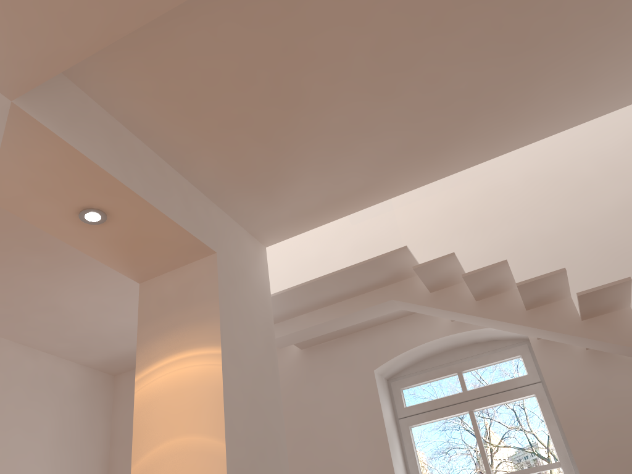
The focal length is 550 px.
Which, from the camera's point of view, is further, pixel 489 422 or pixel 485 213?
pixel 489 422

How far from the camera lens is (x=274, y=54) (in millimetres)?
2807

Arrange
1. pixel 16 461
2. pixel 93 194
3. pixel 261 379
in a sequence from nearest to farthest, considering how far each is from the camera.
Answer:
pixel 93 194 → pixel 261 379 → pixel 16 461

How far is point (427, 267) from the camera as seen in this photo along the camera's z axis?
12.4ft

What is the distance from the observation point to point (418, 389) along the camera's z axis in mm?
6637

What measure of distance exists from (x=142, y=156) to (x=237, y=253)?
1.00 m

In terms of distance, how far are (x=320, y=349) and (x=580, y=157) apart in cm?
289

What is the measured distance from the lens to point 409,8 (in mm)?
2693

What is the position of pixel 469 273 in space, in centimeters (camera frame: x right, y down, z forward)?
(100, 24, 358)

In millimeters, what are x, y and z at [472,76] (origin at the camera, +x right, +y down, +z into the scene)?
(892, -914, 3122)

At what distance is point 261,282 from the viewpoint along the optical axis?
13.1 ft

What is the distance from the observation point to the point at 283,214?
3.97 metres

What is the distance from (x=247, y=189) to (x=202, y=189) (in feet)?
0.97

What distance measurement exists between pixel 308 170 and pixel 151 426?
1.83 metres

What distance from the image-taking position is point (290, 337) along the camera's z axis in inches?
180

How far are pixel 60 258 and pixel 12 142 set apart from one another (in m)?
1.69

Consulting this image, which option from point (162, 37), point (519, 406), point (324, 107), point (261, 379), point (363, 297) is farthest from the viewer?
point (519, 406)

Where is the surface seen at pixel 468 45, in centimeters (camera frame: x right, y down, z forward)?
(82, -103, 293)

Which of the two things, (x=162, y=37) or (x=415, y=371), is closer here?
(x=162, y=37)

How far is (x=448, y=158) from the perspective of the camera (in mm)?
3700

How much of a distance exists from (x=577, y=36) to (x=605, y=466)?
2.81 m

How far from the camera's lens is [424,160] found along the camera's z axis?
3.68 meters

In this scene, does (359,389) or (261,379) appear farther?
(359,389)
